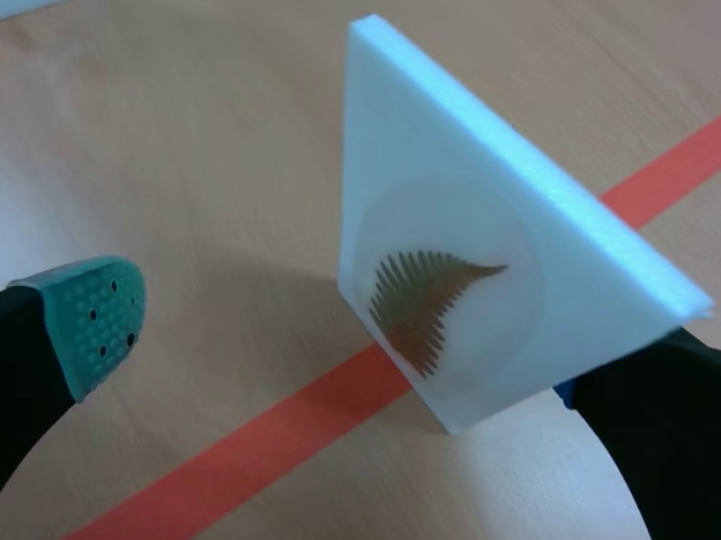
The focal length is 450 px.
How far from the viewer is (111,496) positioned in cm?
14.1

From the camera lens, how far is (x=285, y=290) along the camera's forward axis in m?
0.170

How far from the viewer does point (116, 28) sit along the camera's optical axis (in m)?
0.218

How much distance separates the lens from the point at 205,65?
212mm

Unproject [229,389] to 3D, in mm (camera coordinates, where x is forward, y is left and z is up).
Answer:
(155, 45, -41)

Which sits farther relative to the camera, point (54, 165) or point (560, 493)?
point (54, 165)

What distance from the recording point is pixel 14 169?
18.4 centimetres

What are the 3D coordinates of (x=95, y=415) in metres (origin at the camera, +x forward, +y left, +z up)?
(0.150, 0.087, -0.048)

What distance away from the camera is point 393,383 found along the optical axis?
0.159 meters

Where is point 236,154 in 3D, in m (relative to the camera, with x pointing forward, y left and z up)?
(0.193, 0.053, 0.049)

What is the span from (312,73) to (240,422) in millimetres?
158

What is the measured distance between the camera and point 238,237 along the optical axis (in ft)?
0.583

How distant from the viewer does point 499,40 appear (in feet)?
0.755

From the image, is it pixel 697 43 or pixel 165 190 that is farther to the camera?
pixel 697 43

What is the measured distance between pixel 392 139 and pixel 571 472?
5.23 inches

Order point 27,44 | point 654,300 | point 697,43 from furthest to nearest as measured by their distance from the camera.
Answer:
1. point 697,43
2. point 27,44
3. point 654,300

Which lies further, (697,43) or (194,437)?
(697,43)

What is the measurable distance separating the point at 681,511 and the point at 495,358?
1.58 inches

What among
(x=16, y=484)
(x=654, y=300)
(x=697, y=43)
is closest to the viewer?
(x=654, y=300)

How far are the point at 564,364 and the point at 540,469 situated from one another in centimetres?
9.3

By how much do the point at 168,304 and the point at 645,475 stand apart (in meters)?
0.151

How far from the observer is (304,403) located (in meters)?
0.155
